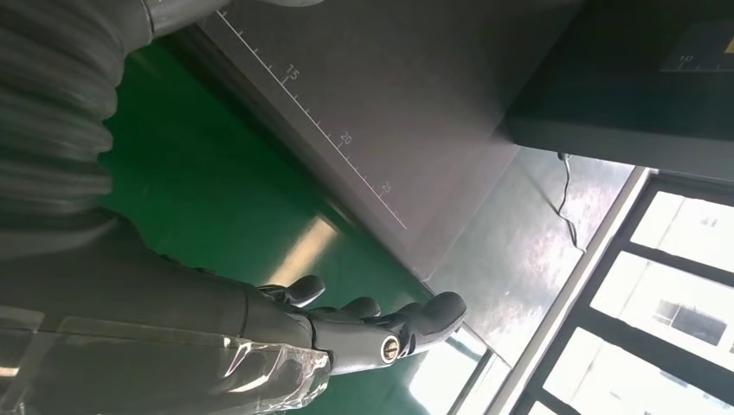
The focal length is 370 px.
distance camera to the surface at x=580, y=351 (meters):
1.79
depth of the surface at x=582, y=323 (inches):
72
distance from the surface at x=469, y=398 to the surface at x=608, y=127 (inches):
19
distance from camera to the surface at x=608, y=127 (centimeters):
25
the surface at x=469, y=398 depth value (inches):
23
